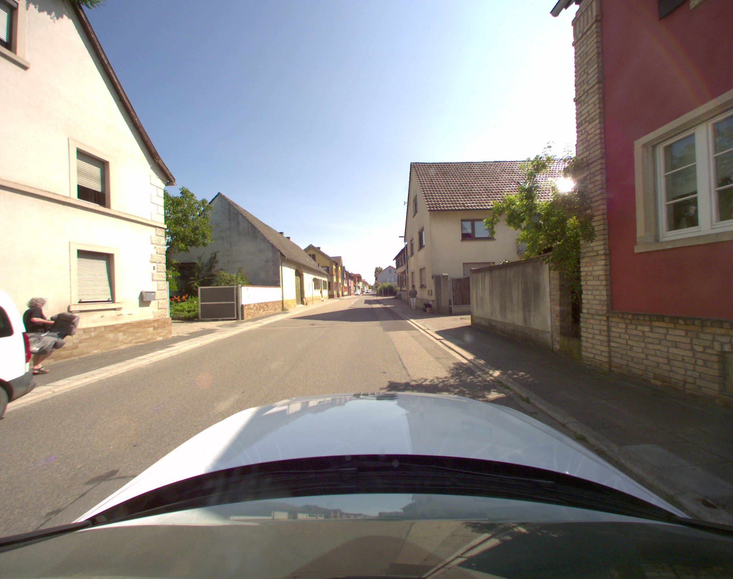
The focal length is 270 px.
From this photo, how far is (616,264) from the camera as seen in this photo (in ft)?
14.0

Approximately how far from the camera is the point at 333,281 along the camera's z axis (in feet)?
196

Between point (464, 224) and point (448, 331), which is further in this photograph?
point (464, 224)

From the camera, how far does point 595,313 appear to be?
14.9 ft

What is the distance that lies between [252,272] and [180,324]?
9106 mm

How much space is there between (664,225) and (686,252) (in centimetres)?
76

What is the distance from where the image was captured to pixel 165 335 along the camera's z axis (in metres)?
9.61

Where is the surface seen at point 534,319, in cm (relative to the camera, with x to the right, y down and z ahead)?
(379, 73, 638)

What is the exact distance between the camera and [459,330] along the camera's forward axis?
9138mm

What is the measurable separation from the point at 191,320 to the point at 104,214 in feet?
27.9

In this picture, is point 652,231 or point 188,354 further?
point 188,354

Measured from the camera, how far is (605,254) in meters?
4.40

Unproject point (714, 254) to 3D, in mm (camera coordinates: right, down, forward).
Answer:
(3872, -376, 3099)

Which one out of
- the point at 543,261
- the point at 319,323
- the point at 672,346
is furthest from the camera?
the point at 319,323

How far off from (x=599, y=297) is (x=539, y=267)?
1.77 metres

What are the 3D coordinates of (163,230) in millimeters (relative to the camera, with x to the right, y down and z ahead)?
(-7431, -2033, 9795)

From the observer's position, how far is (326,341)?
27.3 feet

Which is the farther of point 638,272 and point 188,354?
point 188,354

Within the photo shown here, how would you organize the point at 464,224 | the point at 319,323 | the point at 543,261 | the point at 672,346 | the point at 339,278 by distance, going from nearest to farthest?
the point at 672,346 < the point at 543,261 < the point at 319,323 < the point at 464,224 < the point at 339,278

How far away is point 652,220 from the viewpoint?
12.6 feet

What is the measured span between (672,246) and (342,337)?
756 centimetres

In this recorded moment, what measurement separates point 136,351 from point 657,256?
36.9 feet

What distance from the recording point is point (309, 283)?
33085mm
